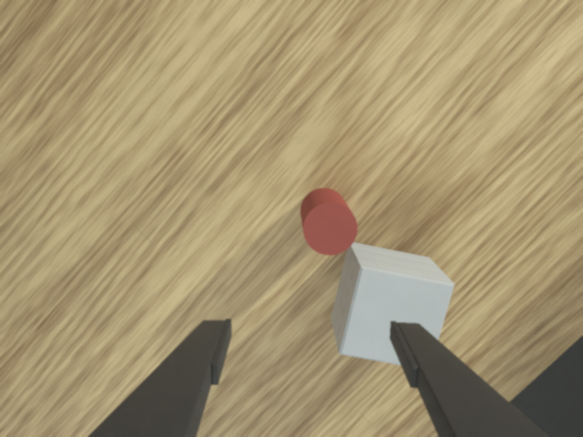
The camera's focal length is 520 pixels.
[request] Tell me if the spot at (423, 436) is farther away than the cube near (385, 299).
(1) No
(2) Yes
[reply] (2) Yes
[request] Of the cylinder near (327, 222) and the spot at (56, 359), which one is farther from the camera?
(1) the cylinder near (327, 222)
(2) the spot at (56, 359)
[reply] (2) the spot at (56, 359)
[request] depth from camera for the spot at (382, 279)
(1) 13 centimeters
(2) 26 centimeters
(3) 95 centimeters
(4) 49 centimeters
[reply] (2) 26 centimeters
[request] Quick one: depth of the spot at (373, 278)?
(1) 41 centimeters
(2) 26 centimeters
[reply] (2) 26 centimeters
